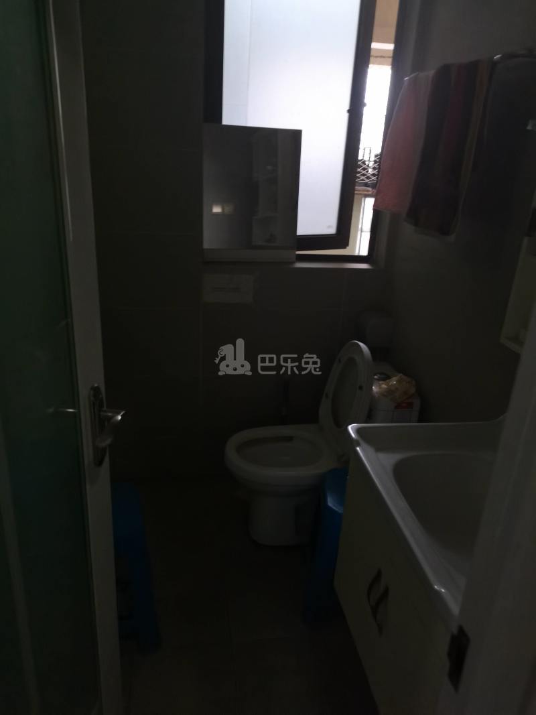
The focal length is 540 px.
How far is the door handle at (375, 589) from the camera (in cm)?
115.9
